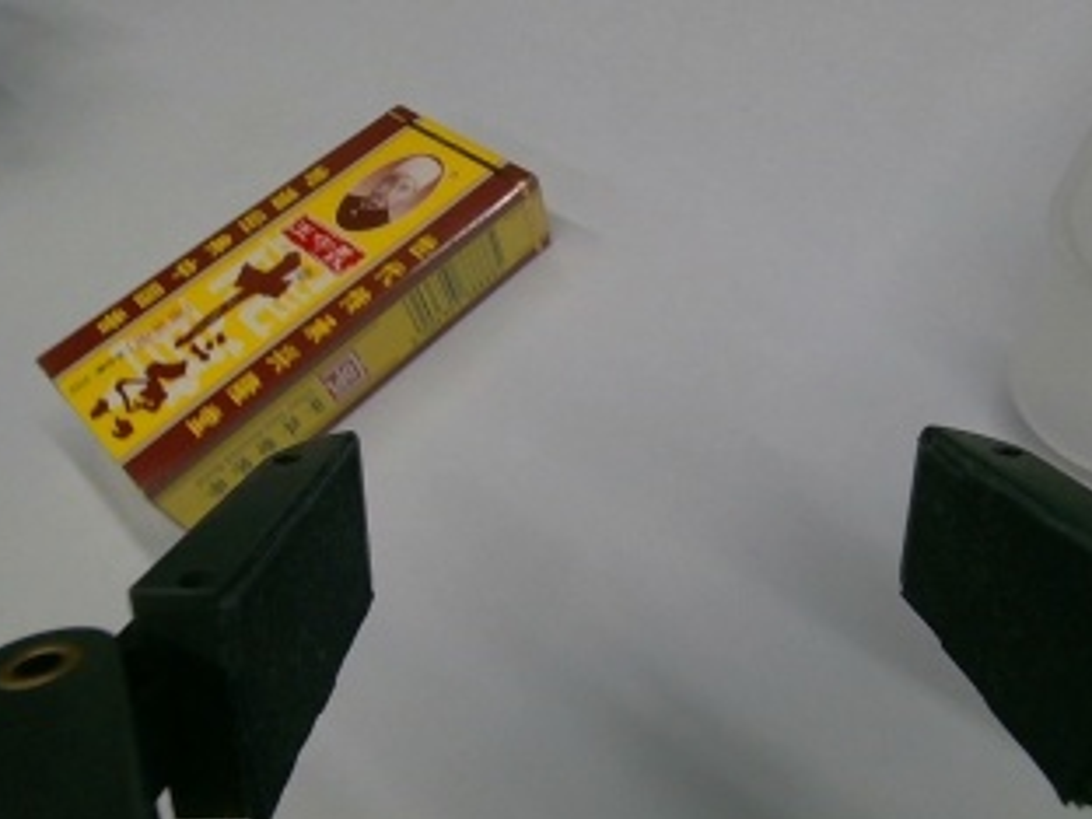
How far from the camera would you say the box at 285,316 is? 181mm.
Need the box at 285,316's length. 119mm.
